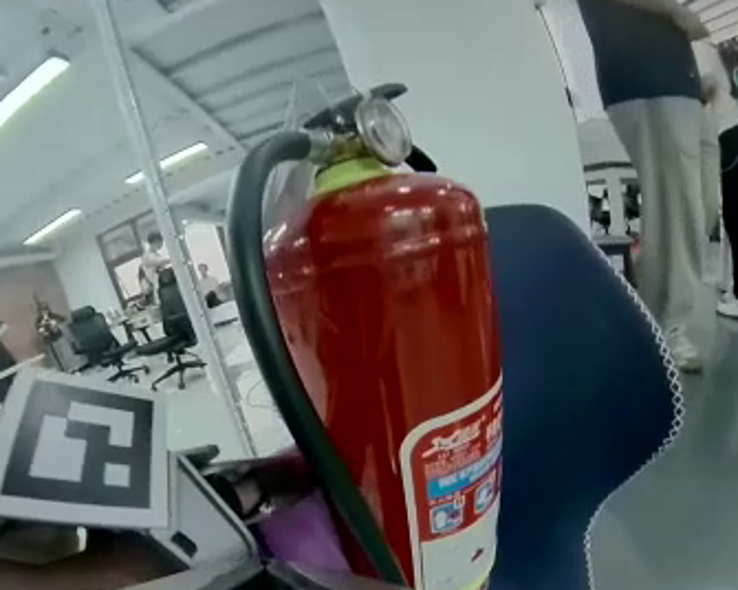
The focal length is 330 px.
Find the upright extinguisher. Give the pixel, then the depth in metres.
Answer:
(397, 359), 0.147 metres

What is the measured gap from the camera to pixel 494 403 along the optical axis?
0.571 ft

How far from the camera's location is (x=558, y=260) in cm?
35.3

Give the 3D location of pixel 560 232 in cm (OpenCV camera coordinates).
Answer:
(20.2, -7.3, 36.2)

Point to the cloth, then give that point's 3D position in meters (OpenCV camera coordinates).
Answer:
[305, 538], at (-0.032, 0.146, 0.164)

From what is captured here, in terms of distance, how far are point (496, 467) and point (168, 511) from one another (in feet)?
0.585

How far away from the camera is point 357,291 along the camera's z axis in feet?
0.478

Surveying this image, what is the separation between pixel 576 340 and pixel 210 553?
368 millimetres

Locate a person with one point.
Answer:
(650, 93)

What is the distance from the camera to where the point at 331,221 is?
149 mm

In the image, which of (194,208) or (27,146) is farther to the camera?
(27,146)

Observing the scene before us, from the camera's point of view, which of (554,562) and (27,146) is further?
(27,146)

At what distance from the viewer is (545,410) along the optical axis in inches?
13.26

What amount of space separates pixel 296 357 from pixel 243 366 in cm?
64.1

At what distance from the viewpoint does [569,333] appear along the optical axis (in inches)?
13.26

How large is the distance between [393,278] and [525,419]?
28.4 cm

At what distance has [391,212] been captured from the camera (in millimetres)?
148

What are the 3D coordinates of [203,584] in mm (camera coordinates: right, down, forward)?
(-41, 76, 58)

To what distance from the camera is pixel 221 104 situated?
1.134 metres

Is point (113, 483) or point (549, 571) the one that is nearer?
point (113, 483)
